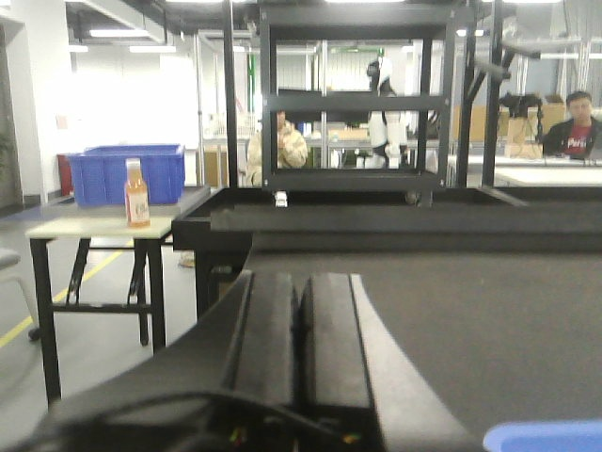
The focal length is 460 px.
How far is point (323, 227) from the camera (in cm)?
94.0
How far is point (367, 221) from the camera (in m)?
0.94
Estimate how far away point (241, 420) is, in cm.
6.8
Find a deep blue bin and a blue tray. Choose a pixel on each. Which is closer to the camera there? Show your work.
Deep blue bin: at (127, 173), depth ≈ 124.6 cm
Blue tray: at (547, 436), depth ≈ 36.2 cm
Depths: 36.2 < 124.6
Answer: blue tray
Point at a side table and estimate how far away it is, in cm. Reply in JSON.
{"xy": [104, 227], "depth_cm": 125.2}
